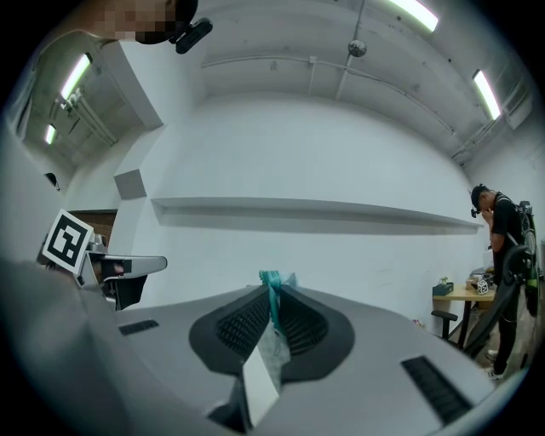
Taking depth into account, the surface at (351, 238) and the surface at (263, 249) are 57.8 centimetres apart.
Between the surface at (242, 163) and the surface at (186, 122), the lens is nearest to the surface at (242, 163).
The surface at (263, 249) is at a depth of 75.1 centimetres.
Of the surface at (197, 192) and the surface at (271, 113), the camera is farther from the surface at (271, 113).
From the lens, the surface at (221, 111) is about 102.9 centimetres away.
